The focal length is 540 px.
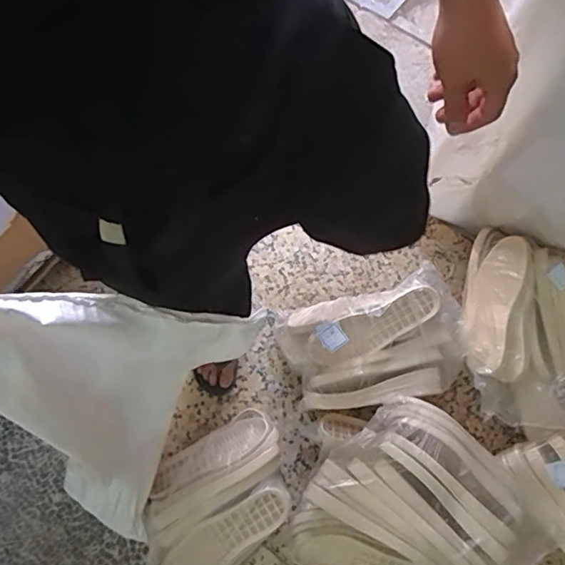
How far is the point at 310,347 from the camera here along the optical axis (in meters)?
1.146

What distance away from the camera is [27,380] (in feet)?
2.531

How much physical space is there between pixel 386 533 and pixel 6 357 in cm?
70.6

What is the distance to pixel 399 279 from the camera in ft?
4.198

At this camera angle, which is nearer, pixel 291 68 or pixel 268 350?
pixel 291 68

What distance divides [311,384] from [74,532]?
606 millimetres

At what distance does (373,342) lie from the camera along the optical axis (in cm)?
113.3

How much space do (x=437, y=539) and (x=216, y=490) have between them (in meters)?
0.421

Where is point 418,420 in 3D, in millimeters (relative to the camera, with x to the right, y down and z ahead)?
(269, 273, 1050)

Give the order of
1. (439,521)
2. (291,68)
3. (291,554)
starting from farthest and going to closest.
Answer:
(291,554) → (439,521) → (291,68)

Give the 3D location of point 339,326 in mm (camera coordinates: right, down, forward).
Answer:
(120, 93, 1133)

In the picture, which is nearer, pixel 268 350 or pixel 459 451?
pixel 459 451

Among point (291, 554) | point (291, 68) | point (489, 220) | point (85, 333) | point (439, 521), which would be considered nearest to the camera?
point (291, 68)

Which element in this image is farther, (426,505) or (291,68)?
(426,505)

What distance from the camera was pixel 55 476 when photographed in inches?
46.14

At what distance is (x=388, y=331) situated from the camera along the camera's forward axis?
1140 mm

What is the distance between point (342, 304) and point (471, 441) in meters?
0.389

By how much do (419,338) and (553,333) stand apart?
0.900 ft

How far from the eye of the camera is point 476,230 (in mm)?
1263

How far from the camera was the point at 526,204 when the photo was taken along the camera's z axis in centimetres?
104.1

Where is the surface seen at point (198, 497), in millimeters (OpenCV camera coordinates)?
(-166, 425, 1040)

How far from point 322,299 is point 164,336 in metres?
0.518

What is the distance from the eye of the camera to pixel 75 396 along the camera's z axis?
34.04 inches
